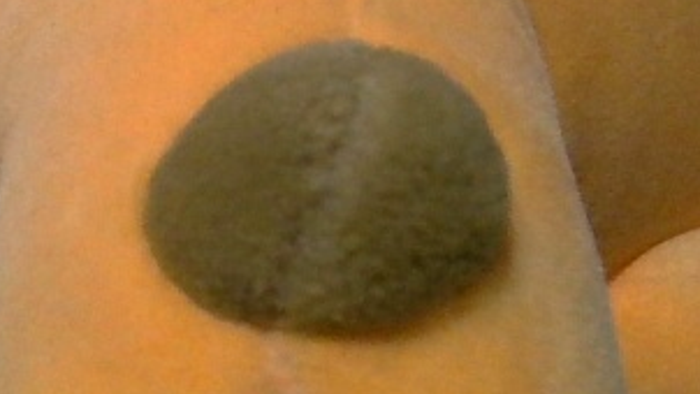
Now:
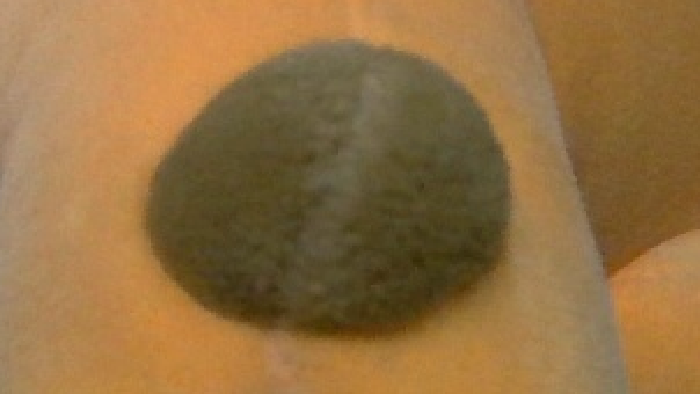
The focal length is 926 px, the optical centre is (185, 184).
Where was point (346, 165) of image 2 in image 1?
moved
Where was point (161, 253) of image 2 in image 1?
moved
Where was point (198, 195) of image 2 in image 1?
moved
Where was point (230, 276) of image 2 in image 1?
moved
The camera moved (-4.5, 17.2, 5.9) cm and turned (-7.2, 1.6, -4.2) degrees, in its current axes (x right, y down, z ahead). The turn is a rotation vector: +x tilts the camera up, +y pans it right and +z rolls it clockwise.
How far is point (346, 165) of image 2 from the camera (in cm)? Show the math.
In image 1: it moved, so can't triangulate
Estimated depth ≈ 7.1 cm
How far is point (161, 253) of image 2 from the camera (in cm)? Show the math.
In image 1: it moved, so can't triangulate
Estimated depth ≈ 7.3 cm
